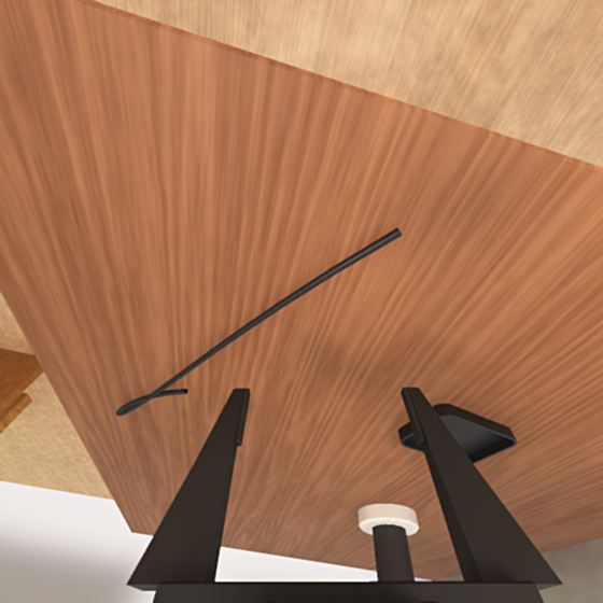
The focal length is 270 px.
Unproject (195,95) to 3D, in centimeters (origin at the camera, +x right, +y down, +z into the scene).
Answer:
(-4.8, -9.3, 12.3)

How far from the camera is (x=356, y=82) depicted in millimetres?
807

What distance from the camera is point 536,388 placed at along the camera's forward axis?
226 millimetres

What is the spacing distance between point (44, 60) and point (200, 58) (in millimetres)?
71

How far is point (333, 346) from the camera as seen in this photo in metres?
0.214

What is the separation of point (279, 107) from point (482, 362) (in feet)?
0.730

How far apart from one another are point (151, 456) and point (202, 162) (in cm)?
39.6

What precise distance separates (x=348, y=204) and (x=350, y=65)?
0.905 metres

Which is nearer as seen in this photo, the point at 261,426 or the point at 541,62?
the point at 261,426

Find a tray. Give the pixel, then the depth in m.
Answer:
(466, 433), 0.270 m

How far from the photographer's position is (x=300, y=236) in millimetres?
160

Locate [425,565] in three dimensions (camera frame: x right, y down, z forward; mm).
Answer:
(290, 616, 631)

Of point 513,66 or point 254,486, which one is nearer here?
point 254,486

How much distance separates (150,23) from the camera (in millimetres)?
110

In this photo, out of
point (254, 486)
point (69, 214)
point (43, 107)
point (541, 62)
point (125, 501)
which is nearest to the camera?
point (43, 107)

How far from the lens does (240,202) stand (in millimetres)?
151

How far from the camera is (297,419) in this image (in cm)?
28.4

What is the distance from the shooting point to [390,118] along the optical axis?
0.123m
